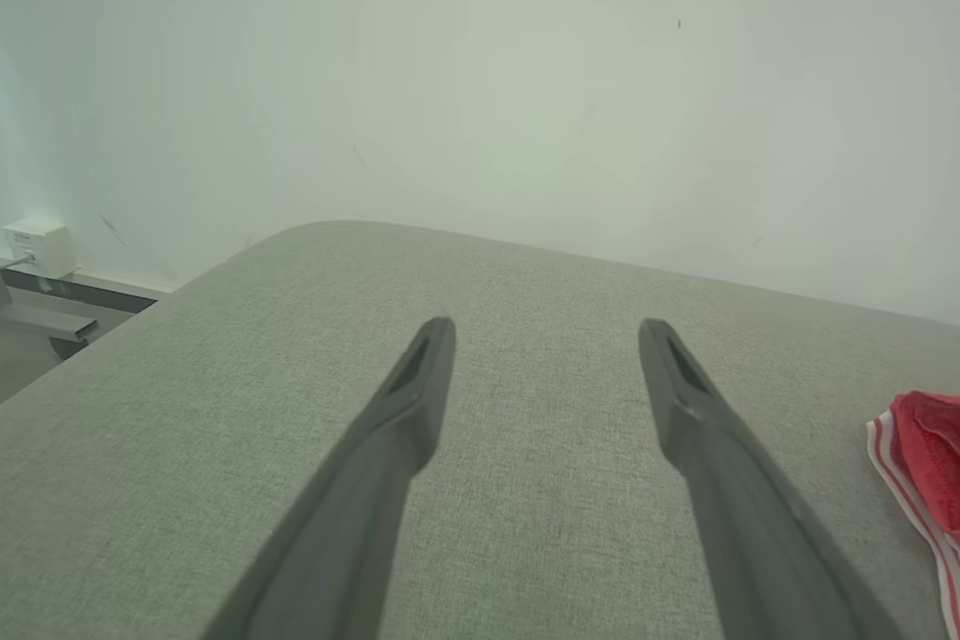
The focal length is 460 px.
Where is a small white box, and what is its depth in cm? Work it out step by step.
Position in the image: (39, 239)
Endpoints: (32, 218), (52, 279)
Span in the image = sqrt((52 - 32)^2 + (279 - 218)^2) = 64 px
True span: about 10.7 cm
Distance = focal length * true span / span in the image = 460 * 10.7 / 64 = 76.9 cm
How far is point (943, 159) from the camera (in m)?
0.574
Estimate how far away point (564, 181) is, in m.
0.641
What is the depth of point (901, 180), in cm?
59.1
